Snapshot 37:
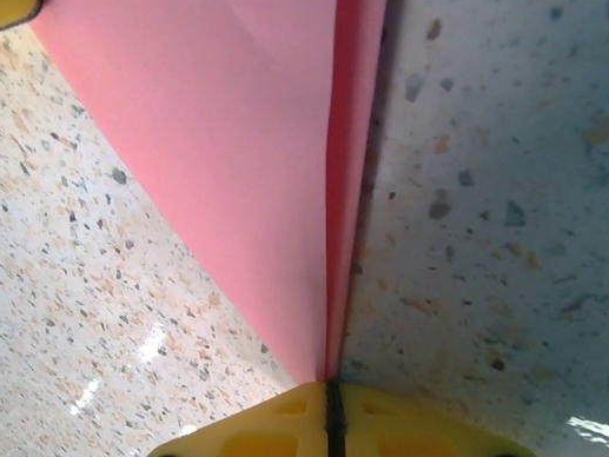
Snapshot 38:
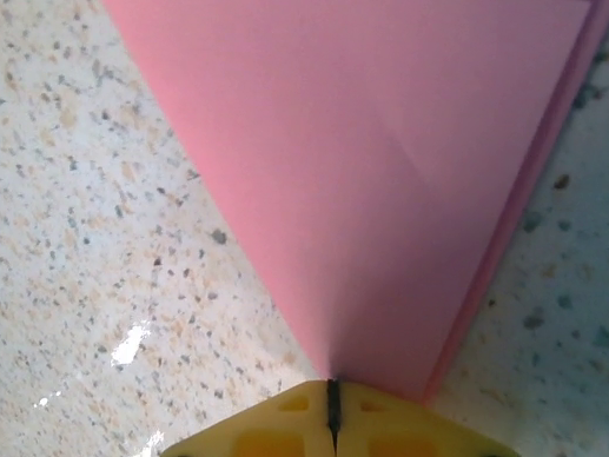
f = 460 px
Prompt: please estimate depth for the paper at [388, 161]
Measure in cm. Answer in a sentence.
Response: In this image, the depth of the paper at [388, 161] is roughly 7.2cm.

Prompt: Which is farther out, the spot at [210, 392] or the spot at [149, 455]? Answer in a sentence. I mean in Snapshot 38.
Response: Seen from the camera, of the spot at [210, 392] and the spot at [149, 455] the further one is the spot at [149, 455].

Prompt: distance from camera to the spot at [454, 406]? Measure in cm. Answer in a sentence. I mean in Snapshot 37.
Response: By my estimate, the spot at [454, 406] is 7.8cm from the camera.

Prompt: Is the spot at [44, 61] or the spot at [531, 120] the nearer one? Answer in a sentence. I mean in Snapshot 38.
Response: Between the spot at [44, 61] and the spot at [531, 120], the one that comes first in depth is the spot at [531, 120].

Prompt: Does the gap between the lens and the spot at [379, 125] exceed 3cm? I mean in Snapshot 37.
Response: Yes.

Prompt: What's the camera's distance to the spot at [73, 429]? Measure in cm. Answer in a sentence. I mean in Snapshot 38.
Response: From where the picture was taken, the spot at [73, 429] is about 17.7cm away.

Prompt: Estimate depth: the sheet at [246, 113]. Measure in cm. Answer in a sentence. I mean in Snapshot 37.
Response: The sheet at [246, 113] lies at roughly 7.1cm from the camera.

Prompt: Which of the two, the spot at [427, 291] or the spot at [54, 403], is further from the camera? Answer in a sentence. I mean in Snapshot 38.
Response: Of the spot at [427, 291] and the spot at [54, 403], the more distant from the viewpoint is the spot at [54, 403].

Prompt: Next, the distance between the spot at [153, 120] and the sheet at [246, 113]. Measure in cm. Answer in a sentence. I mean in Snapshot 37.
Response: From the spot at [153, 120] to the sheet at [246, 113] it is 2.0cm.

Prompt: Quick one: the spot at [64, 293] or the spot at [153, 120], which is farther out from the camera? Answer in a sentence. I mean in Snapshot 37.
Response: Comparing the spot at [153, 120] with the spot at [64, 293], the object at greater depth is the spot at [64, 293].

